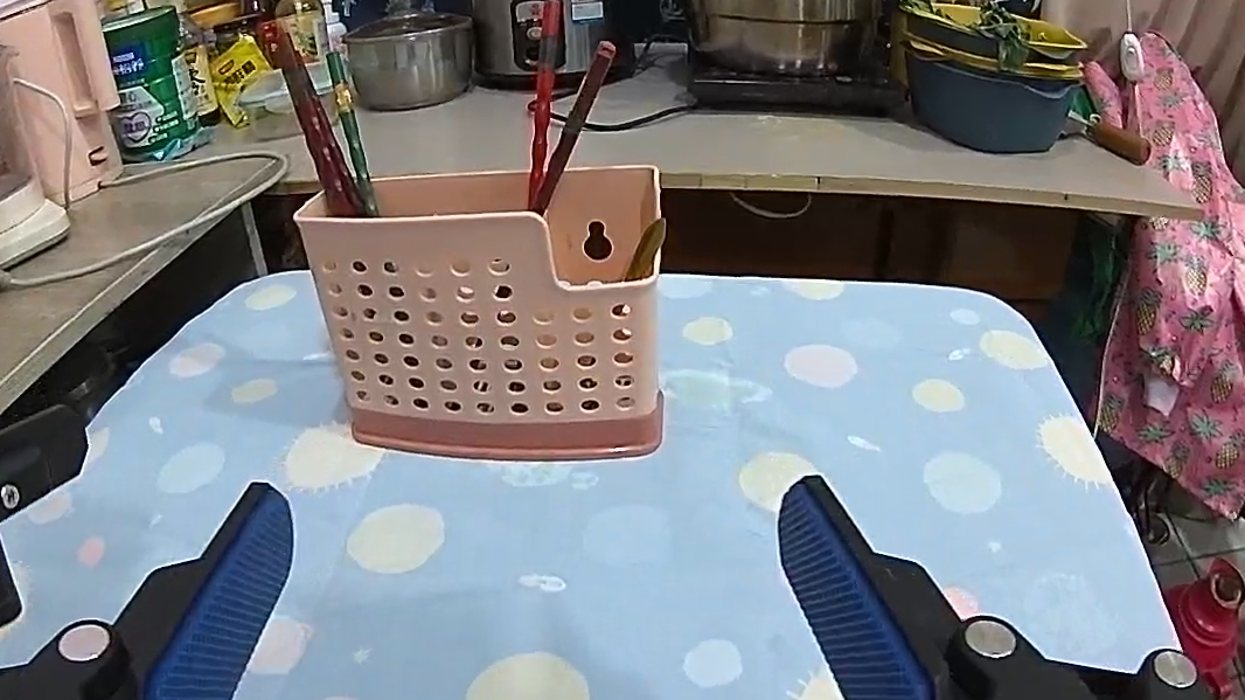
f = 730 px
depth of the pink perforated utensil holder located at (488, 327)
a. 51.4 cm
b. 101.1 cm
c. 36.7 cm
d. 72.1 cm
c. 36.7 cm

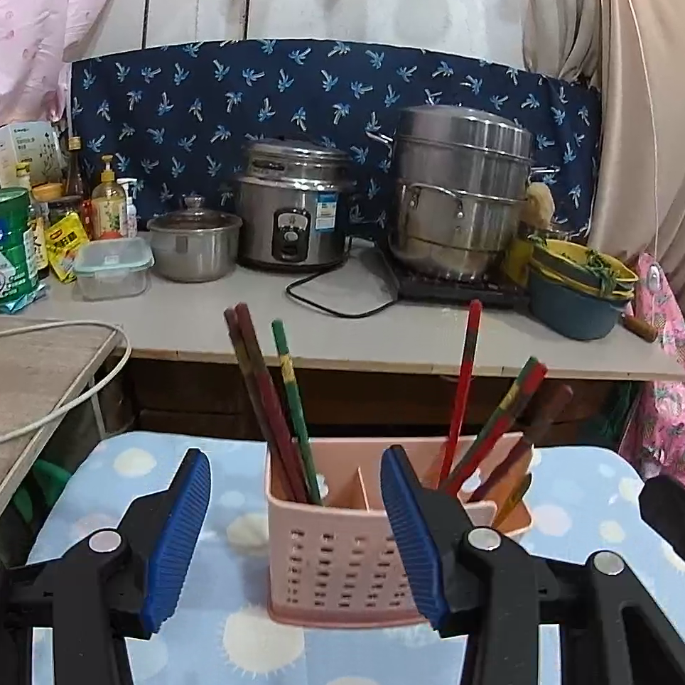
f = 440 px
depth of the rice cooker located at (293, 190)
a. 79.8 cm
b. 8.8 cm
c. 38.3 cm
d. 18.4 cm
a. 79.8 cm

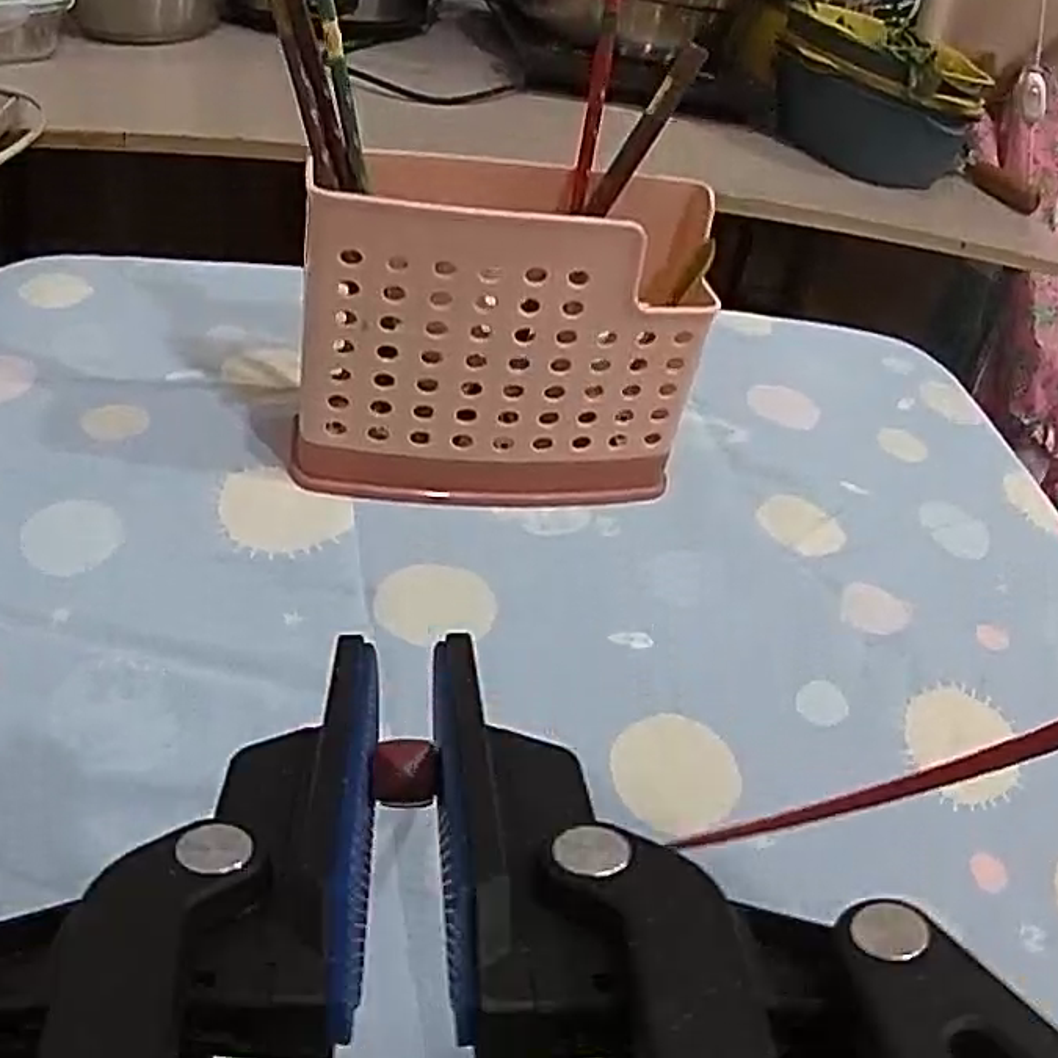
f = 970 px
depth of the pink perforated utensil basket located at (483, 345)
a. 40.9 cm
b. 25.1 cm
a. 40.9 cm

